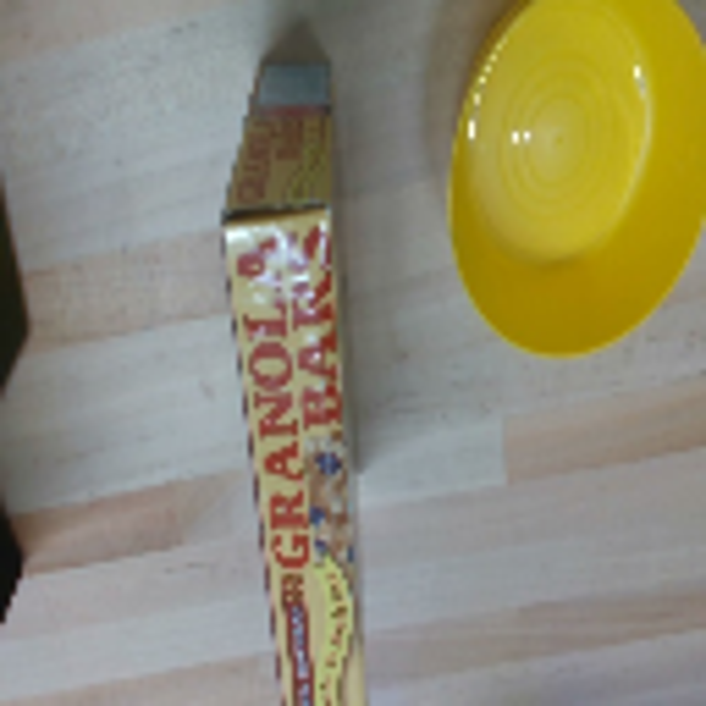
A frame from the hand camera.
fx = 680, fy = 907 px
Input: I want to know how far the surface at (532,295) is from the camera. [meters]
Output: 0.322 meters
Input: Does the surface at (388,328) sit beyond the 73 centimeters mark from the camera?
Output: no
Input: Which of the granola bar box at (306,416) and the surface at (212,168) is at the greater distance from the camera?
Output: the surface at (212,168)
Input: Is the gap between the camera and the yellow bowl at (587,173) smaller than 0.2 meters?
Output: no
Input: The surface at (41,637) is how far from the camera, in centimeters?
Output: 42.7 centimeters
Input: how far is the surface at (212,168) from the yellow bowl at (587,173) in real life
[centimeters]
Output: 17.5 centimeters
